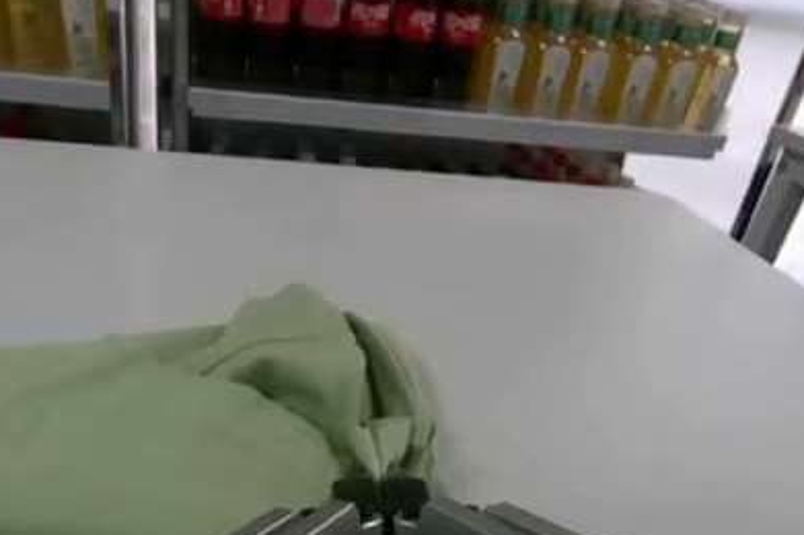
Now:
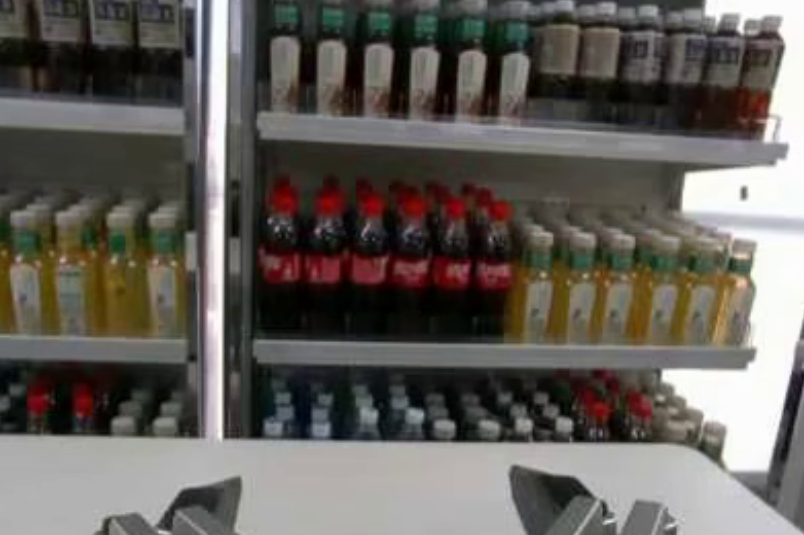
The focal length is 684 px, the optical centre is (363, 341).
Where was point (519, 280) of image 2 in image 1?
[489, 38]
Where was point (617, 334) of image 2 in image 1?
[587, 109]
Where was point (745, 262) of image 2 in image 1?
[733, 37]
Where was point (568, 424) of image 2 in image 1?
hidden
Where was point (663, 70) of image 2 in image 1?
out of view
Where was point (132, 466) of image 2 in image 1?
[34, 164]
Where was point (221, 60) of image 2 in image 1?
out of view
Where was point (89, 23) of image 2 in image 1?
out of view
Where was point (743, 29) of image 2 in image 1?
out of view
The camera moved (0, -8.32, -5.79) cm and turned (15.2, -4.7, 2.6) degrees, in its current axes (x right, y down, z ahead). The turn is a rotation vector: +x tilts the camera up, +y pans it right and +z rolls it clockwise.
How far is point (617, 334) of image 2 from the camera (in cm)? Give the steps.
In image 1: (587, 109)
Lens distortion: small
Without the rotation = (587, 109) rotated by (-15.2, 4.7, -2.6) degrees = (630, 284)
Disparity in y = 284 - 334 = -50 px
Pixels from centre = 284 - 341 = -57 px
Depth = (focal length × move down - pixels from centre × move ahead) / disparity = (684 × (-8.32) - (-57) × (-5.79)) / (-50) = (-5690.88 - 330.03) / (-50) = -6020.91 / (-50) = 120.4 cm
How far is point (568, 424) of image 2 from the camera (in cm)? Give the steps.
In image 1: hidden, so can't triangulate
Estimated depth ≈ 121.9 cm
